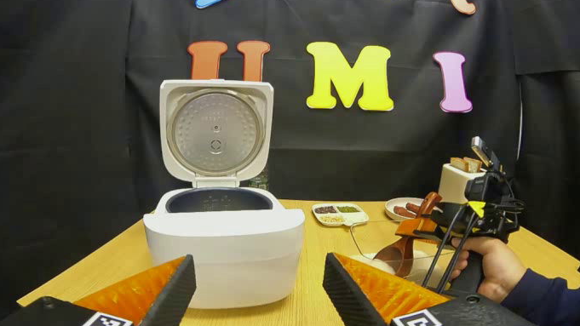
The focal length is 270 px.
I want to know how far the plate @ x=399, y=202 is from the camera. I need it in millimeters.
789 mm.
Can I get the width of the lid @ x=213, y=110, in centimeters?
22.0 cm.
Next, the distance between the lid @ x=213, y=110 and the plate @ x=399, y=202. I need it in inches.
26.2 in.
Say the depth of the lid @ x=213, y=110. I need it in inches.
20.3 in.
